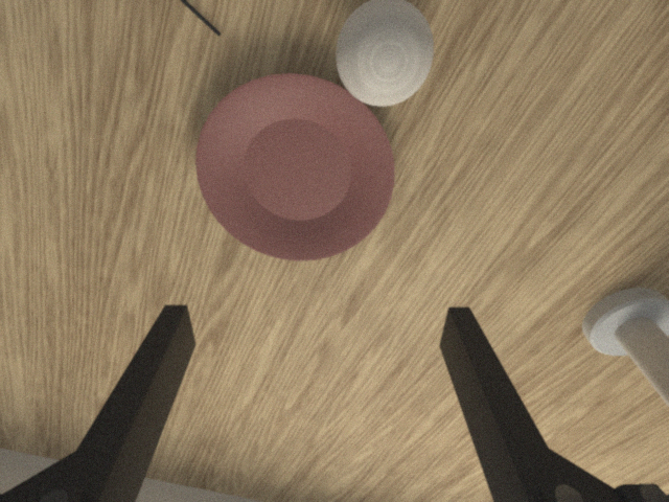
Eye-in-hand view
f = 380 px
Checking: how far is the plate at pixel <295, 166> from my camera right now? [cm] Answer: 34.2 centimetres
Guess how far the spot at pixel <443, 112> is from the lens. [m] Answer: 0.318 metres
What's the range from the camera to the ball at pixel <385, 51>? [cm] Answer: 23.4 centimetres
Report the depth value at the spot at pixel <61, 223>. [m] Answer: 0.382 metres
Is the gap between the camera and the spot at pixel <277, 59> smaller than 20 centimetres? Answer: No
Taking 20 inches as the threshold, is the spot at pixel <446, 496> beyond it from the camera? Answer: Yes
